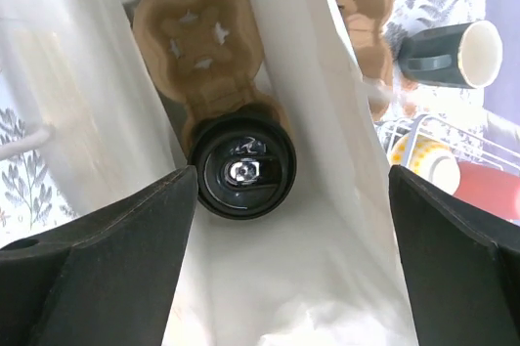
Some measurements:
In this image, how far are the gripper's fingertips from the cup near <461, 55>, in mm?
approximately 372 mm
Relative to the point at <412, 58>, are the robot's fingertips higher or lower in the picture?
lower
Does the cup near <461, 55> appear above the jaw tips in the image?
yes
